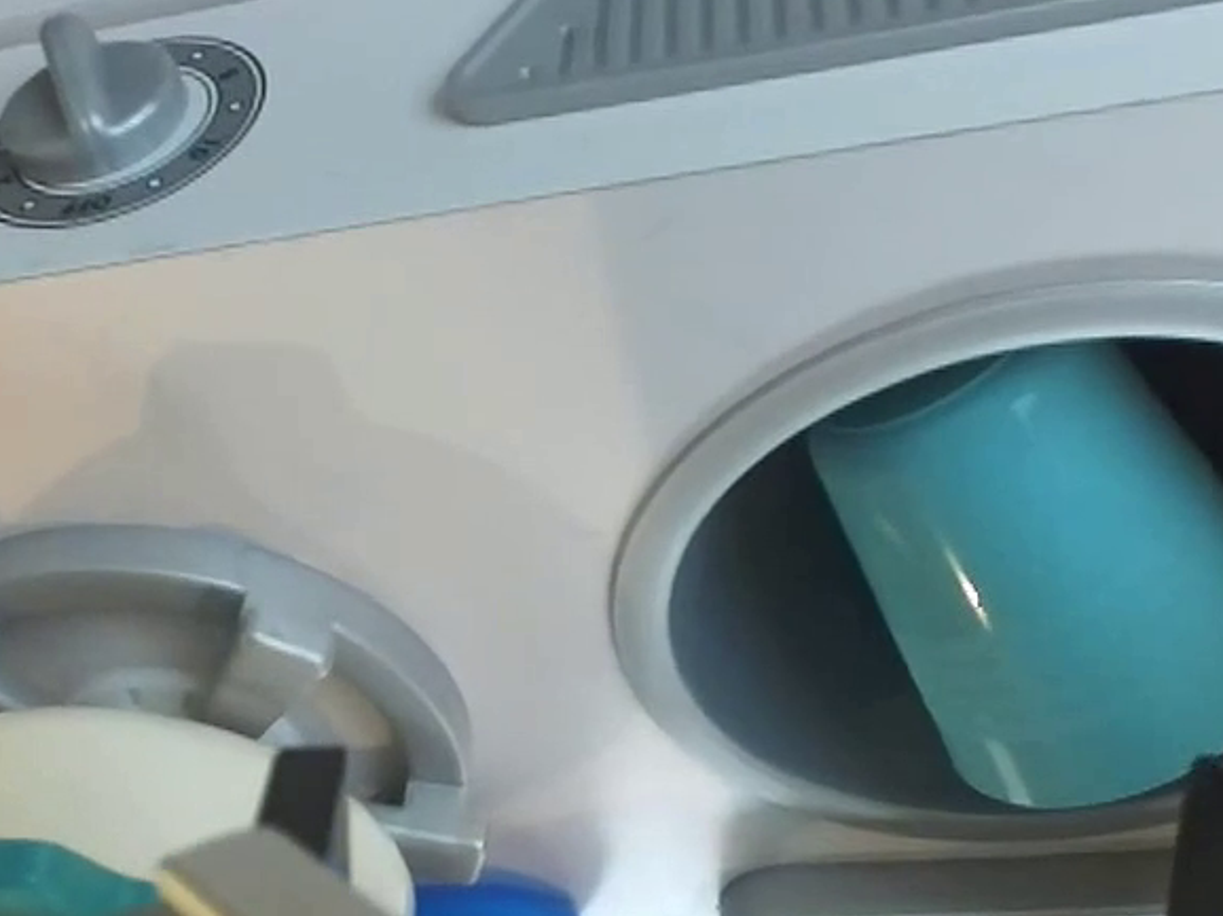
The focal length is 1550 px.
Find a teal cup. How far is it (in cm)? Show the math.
Location: (1092, 606)
Edge pixels: (898, 649), (1222, 487)
Size in the image = √((1222 - 898)² + (649 - 487)²) = 362 px
Real size ≈ 6.5 cm
Depth = focal length × real size / size in the image = 1550 × 6.5 / 362 = 27.8 cm
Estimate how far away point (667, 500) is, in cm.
27.6
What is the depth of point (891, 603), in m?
0.303
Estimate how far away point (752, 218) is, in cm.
22.9
